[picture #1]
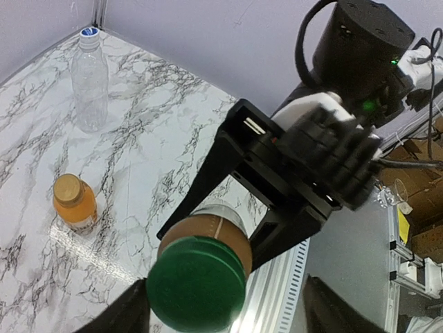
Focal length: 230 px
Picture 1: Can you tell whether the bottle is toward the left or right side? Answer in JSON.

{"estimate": "left"}

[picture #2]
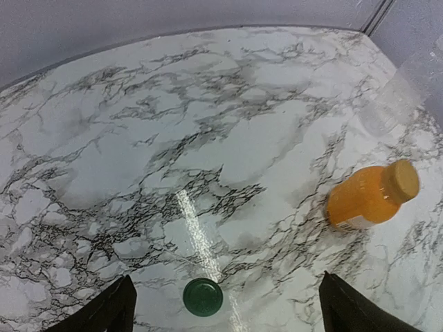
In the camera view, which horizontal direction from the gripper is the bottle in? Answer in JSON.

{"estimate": "right"}

